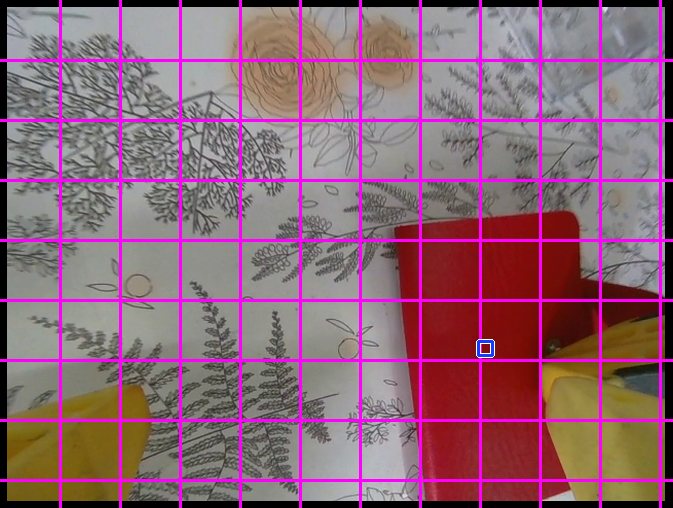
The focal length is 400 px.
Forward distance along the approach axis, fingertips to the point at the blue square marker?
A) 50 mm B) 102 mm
A)
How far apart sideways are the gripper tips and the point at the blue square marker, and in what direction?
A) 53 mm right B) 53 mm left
A)
